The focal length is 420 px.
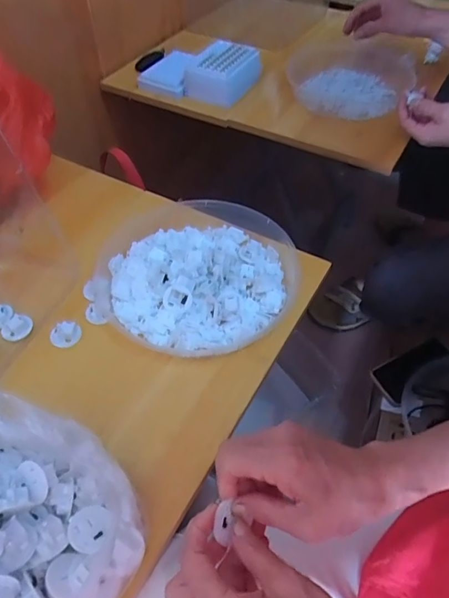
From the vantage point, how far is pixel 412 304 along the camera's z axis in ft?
2.195

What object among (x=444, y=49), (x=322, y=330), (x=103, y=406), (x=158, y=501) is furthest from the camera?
(x=322, y=330)

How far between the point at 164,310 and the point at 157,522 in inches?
8.30

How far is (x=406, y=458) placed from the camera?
0.296 m

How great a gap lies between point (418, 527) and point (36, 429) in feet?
1.005

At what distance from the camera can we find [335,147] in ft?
2.606

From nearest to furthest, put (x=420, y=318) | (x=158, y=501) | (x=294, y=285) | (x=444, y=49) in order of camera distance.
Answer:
1. (x=158, y=501)
2. (x=294, y=285)
3. (x=420, y=318)
4. (x=444, y=49)

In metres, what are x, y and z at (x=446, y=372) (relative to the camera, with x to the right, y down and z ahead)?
(0.379, 0.125, 0.722)

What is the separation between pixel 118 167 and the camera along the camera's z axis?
0.829 metres

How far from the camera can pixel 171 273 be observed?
1.635ft

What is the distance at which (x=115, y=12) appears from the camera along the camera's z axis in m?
0.899

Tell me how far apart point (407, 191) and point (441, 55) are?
0.323 m

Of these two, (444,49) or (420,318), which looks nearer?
(420,318)

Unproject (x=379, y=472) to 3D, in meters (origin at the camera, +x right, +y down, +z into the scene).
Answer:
(0.104, 0.117, 0.285)

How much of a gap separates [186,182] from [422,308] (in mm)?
1125

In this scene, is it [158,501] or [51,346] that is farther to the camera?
[51,346]

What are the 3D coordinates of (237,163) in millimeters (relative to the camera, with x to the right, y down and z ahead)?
(43, -452, 1413)

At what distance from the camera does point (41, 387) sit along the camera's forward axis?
17.25 inches

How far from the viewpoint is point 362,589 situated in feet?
1.097

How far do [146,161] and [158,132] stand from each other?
0.497 feet

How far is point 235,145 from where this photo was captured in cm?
132.5

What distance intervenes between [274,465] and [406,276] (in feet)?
1.617

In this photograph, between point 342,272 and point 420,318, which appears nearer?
point 420,318
